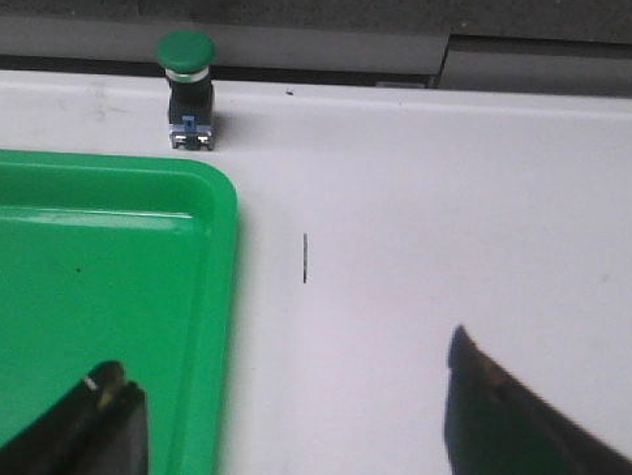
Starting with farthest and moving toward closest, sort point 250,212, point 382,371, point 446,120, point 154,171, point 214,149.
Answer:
point 446,120 > point 214,149 > point 250,212 > point 154,171 > point 382,371

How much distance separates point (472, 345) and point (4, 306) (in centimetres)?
26.8

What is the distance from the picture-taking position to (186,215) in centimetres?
40.8

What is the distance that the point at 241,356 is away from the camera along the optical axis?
13.98 inches

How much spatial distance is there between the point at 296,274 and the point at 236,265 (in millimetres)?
37

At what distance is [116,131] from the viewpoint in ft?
1.492

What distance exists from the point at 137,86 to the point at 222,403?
26.6cm

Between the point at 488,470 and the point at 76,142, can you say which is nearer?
the point at 488,470

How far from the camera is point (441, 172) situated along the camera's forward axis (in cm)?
45.5

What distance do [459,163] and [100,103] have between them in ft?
0.872

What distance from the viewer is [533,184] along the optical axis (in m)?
0.454

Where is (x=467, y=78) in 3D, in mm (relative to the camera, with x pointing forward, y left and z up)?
(511, -118, 124)

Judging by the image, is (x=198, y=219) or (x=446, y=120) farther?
(x=446, y=120)

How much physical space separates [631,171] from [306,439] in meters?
0.304

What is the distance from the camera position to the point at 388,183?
44.5 cm

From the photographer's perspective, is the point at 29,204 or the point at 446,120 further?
the point at 446,120

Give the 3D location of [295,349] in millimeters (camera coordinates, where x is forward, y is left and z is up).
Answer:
(361, 12, -63)

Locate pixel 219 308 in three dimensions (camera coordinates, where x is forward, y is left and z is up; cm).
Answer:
(34.0, 5.1, -3.8)

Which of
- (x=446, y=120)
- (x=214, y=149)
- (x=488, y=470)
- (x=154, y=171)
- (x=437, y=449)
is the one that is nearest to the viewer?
(x=488, y=470)

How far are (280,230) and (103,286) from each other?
0.115 meters

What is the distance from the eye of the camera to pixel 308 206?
42.6cm

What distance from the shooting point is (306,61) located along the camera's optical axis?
499mm

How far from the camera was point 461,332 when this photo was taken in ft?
1.243
